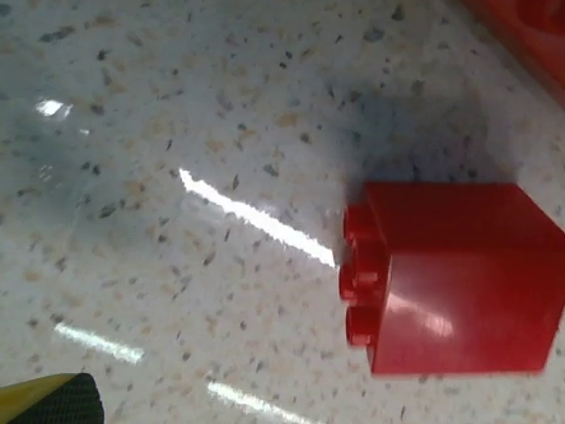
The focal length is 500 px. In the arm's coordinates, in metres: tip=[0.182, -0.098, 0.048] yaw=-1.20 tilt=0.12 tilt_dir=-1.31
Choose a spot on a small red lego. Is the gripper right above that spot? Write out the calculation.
Small red lego: at (458, 271)
Where the gripper would land: (318, 279)
Error right in the picture ~ 0.024 m
Error up in the picture ~ 0.022 m
Picture right, in the arm's axes = (cos(yaw), sin(yaw)) = (cos(-1.20), sin(-1.20)) = (0.362, -0.932)
Picture up, in the arm's axes = (-sin(yaw), cos(yaw)) = (0.932, 0.362)
Move = error right * picture right + error up * picture up = 0.024 * (0.362, -0.932) + 0.022 * (0.932, 0.362) = (0.029, -0.014) m
New position = tip + move = (0.182, -0.098) + (0.029, -0.014) = (0.211, -0.112) m
Length of the move = sqrt(0.029**2 + (-0.014)**2) = 0.032 m
Lined up (within 0.02 m)? 0.032 >= 0.02, so no
